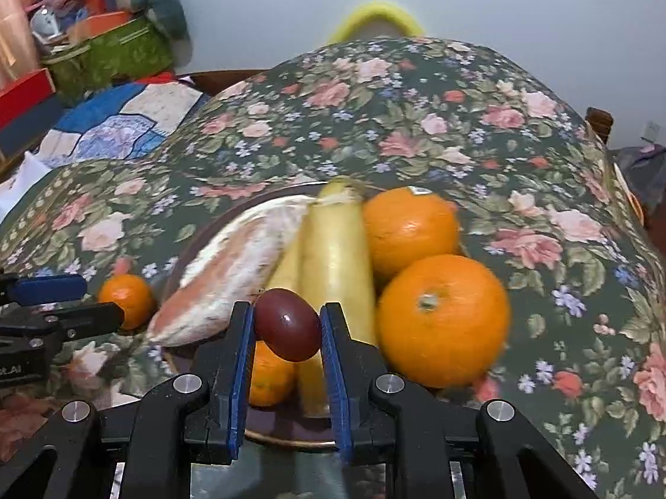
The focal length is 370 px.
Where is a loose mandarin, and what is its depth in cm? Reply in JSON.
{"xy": [126, 299], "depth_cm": 21.4}
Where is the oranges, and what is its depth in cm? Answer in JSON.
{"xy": [442, 319], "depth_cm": 13.7}
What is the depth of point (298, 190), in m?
0.284
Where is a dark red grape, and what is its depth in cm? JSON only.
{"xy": [288, 325], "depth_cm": 11.8}
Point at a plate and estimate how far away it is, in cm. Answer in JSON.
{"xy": [288, 437], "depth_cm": 15.0}
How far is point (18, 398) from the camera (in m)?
0.175
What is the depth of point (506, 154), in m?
0.362
